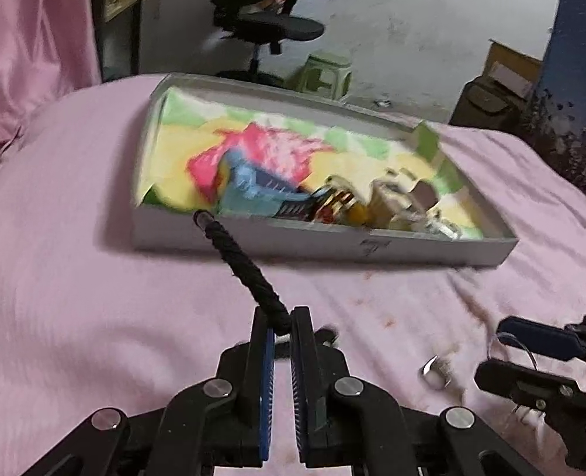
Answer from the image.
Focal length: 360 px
Between the surface at (x=359, y=421) and the surface at (x=446, y=21), the distance is 2.714 metres.
The depth of the surface at (x=191, y=228) is 0.212 metres.
The segment joining the surface at (x=56, y=28) and the surface at (x=536, y=326) has a length of 0.991 metres.
In camera coordinates, the surface at (x=359, y=421) has a depth of 0.068 metres.
The surface at (x=308, y=128) has a depth from the camera of 0.428 metres.
From where the picture was taken, the surface at (x=446, y=21) is about 2.028 metres away.
